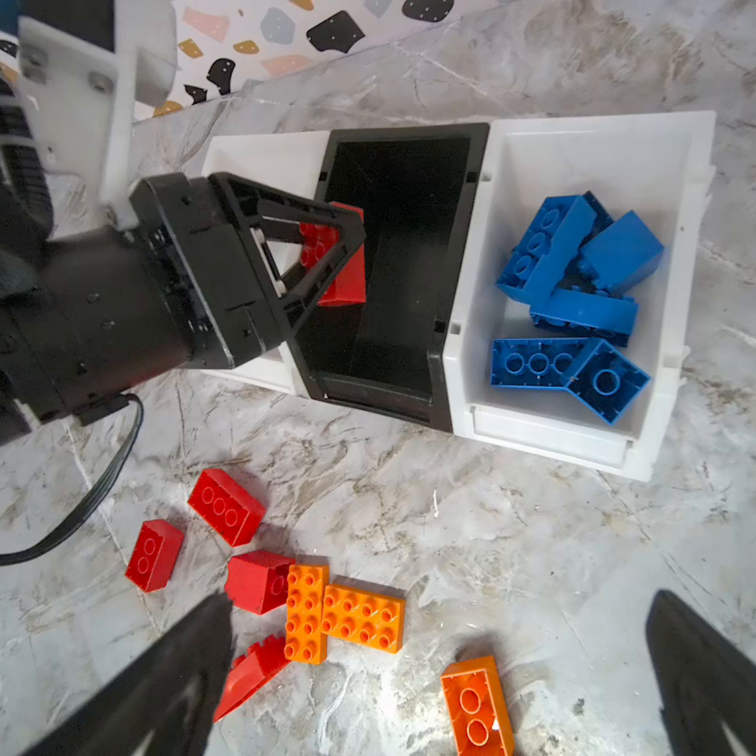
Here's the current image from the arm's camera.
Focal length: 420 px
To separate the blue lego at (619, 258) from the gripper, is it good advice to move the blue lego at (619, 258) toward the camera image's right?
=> Yes
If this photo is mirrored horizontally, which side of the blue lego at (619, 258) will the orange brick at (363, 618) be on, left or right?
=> Right
